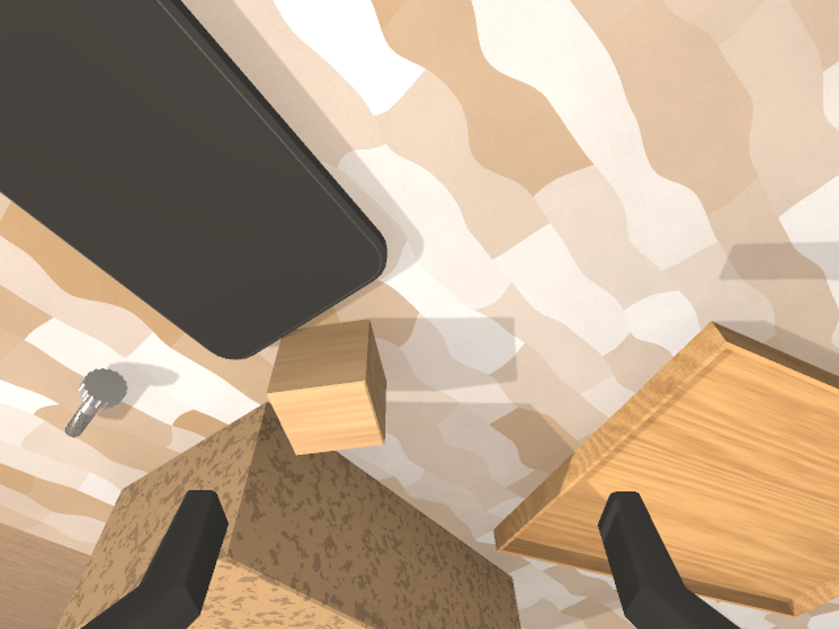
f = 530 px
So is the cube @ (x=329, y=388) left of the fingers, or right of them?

left

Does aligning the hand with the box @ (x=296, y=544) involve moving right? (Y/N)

N.

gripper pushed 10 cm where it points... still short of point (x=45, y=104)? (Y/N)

N.

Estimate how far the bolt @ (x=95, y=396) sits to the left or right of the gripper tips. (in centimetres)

11.0 to the left

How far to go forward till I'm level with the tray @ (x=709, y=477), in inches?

3.4

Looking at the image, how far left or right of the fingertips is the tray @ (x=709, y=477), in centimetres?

13.4 to the right

